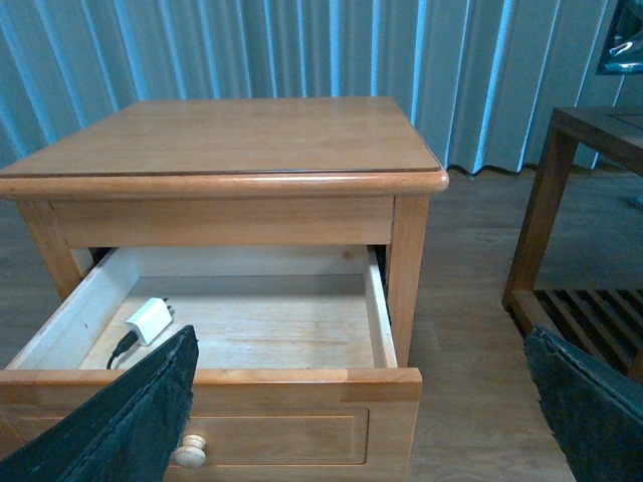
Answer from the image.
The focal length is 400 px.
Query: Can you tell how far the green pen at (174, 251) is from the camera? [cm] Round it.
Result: No green pen in view, so I can't say.
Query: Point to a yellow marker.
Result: I don't see any yellow marker in this image.
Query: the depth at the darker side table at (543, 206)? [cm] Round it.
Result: 80 centimeters
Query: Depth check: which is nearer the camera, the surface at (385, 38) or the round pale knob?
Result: the round pale knob
